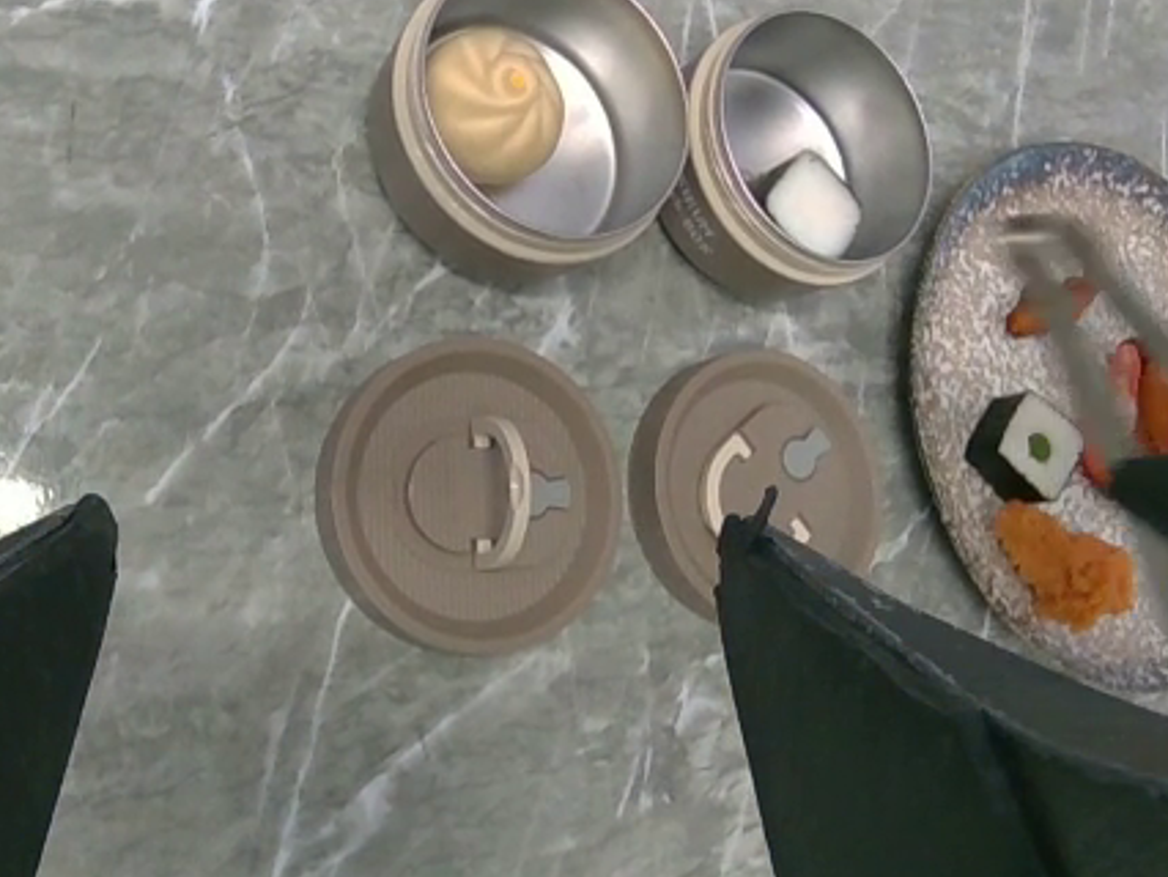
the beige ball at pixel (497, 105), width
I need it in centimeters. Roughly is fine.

5 cm.

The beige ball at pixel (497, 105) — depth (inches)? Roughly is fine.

15 in.

